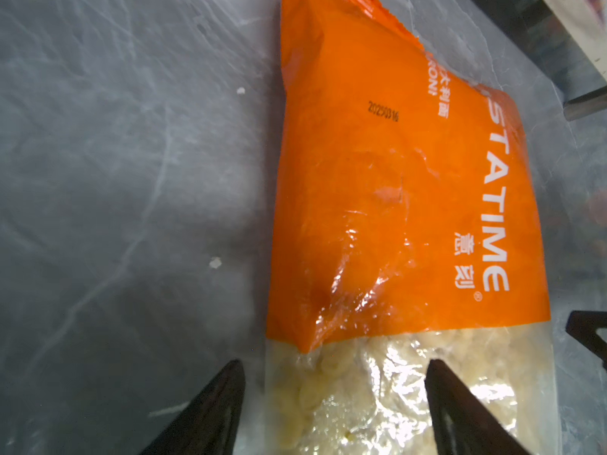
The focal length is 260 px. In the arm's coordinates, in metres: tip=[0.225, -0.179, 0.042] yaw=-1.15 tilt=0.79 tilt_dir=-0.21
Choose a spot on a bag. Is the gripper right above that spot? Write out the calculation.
Bag: pixel (410, 276)
Spot straight below the gripper: (335, 376)
Error right in the picture ≈ 0.035 m
Error up in the picture ≈ 0.034 m
Picture right, in the arm's axes = (cos(yaw), sin(yaw)) = (cos(-1.15), sin(-1.15)) = (0.408, -0.913)
Picture up, in the arm's axes = (-sin(yaw), cos(yaw)) = (0.913, 0.408)
Move = error right * picture right + error up * picture up = 0.035 * (0.408, -0.913) + 0.034 * (0.913, 0.408) = (0.045, -0.018) m
Target = tip + move = (0.225, -0.179) + (0.045, -0.018) = (0.270, -0.197) m
Distance to move = sqrt(0.045^2 + (-0.018)^2) = 0.048 m
Lined up (within 0.02 m)? 0.048 >= 0.02, so no
